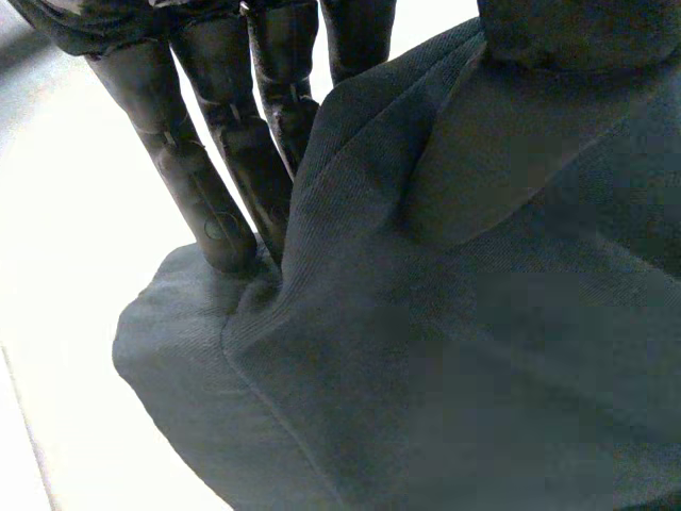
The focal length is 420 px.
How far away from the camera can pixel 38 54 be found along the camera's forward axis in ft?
3.70

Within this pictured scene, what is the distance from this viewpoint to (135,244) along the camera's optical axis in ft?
2.48

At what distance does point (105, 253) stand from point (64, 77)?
0.61 meters

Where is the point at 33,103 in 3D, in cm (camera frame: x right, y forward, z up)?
(-76.2, 102.4, 38.5)

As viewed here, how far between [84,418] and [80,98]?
772 mm

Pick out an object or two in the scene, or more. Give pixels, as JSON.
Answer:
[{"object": "garment", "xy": [478, 319]}]

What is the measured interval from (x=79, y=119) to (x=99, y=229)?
349mm

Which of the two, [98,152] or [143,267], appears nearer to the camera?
[143,267]

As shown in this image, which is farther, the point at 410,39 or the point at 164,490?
the point at 410,39

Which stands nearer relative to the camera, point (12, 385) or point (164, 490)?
point (164, 490)

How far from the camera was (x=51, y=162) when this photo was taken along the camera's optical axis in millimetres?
909

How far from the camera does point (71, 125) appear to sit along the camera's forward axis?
95.7 centimetres

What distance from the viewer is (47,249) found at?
0.79 m

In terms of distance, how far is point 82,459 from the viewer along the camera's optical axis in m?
0.59

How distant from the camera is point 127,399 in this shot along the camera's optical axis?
616 mm

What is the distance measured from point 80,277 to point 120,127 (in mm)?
368

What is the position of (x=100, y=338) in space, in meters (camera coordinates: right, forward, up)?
(-0.393, 0.676, -0.129)

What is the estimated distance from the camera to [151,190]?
2.653 feet
